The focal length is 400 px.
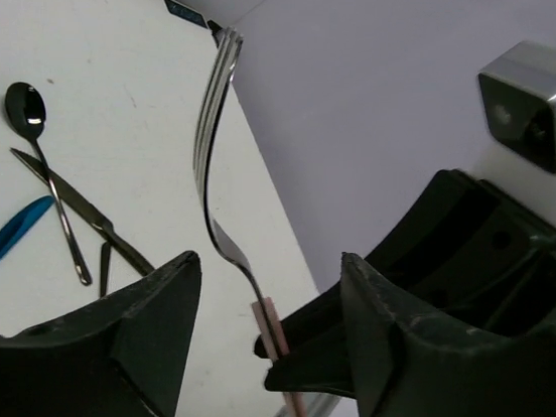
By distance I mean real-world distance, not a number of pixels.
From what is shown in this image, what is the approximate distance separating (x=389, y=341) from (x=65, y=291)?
0.371 metres

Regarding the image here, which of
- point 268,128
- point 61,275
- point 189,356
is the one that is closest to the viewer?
point 61,275

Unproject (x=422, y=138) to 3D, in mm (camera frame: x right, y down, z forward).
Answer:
(254, -123, 690)

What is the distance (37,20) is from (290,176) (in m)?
0.495

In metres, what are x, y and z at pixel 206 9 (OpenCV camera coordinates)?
(-0.140, -0.393, 0.785)

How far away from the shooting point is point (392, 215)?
0.729m

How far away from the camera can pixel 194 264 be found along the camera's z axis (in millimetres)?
139

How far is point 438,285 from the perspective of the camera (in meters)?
0.162

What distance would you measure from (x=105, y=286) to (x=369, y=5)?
635 mm

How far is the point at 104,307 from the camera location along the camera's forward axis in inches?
3.56

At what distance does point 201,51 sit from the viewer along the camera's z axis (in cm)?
73.6

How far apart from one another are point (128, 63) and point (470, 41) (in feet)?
1.749

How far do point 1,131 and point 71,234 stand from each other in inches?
4.54

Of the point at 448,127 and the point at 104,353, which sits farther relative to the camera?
the point at 448,127

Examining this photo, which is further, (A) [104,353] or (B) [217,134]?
(B) [217,134]

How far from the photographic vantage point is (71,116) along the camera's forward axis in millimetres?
447

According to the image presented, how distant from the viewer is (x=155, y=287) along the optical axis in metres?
0.104

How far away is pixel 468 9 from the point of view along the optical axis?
63.2 centimetres

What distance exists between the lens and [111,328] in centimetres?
7.7

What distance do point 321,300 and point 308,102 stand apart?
65.3cm

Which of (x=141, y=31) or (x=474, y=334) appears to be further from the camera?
(x=141, y=31)

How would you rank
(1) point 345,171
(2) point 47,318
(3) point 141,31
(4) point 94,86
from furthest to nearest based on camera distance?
(1) point 345,171 → (3) point 141,31 → (4) point 94,86 → (2) point 47,318

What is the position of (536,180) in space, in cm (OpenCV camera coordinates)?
(10.7, -1.2, 16.1)
